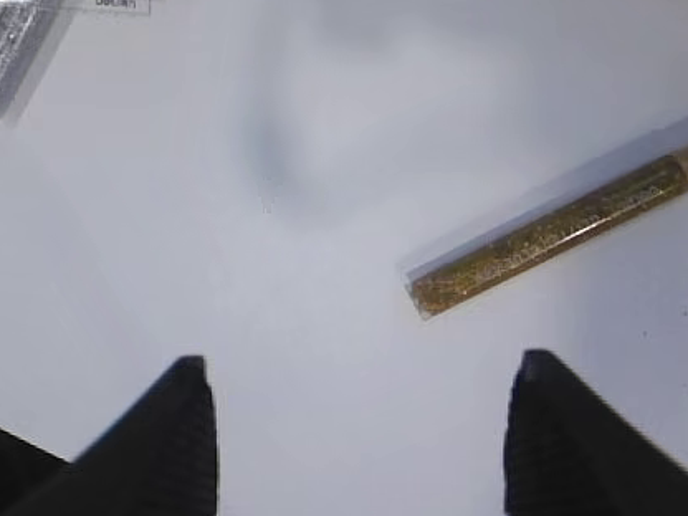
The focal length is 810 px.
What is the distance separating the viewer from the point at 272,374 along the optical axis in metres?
0.299

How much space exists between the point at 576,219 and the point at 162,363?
0.155 metres

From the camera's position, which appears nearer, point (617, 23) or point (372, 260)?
point (617, 23)

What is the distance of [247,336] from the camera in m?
0.295

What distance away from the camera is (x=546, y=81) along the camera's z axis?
0.263 meters

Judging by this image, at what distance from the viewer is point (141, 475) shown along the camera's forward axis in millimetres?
87

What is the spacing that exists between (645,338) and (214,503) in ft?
0.682

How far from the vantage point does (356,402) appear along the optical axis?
0.984 ft

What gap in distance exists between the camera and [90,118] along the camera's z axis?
0.276 m

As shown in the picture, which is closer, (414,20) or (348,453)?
(414,20)

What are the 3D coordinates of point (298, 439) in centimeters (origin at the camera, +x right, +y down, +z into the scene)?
(-1.7, 6.7, 30.6)

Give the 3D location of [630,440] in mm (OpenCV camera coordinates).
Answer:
(32, 20, 92)

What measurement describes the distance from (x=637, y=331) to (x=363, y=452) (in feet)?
0.355

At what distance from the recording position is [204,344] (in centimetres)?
29.7

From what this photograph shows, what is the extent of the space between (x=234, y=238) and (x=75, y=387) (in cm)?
8.3

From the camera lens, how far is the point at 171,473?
9.7 cm

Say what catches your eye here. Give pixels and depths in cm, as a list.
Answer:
- gold glue stick (592, 212): 26.4 cm
- silver glue stick (43, 14): 26.1 cm
